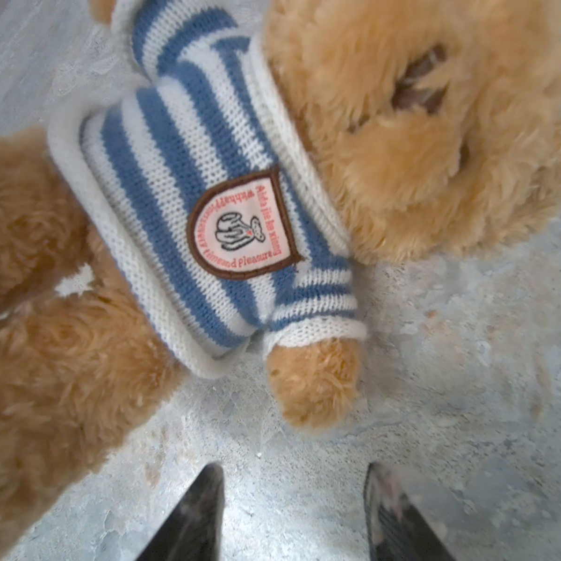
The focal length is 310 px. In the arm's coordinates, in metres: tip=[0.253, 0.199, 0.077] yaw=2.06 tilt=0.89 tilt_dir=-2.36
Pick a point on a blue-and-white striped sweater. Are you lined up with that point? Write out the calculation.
Blue-and-white striped sweater: pixel (195, 159)
Going straight down, the gripper lands at: (329, 463)
Error right in the image ~ -0.020 m
Error up in the image ~ 0.092 m
Image right, in the arm's axes = (cos(yaw), sin(yaw)) = (cos(2.06), sin(2.06)) = (-0.470, 0.883)
Image up, in the arm's axes = (-sin(yaw), cos(yaw)) = (-0.883, -0.470)
Move = error right * image right + error up * image up = -0.020 * (-0.470, 0.883) + 0.092 * (-0.883, -0.470) = (-0.072, -0.061) m
Target = tip + move = (0.253, 0.199) + (-0.072, -0.061) = (0.181, 0.138) m
Distance to move = sqrt((-0.072)**2 + (-0.061)**2) = 0.094 m
Lined up (within 0.02 m)? 0.094 >= 0.02, so no
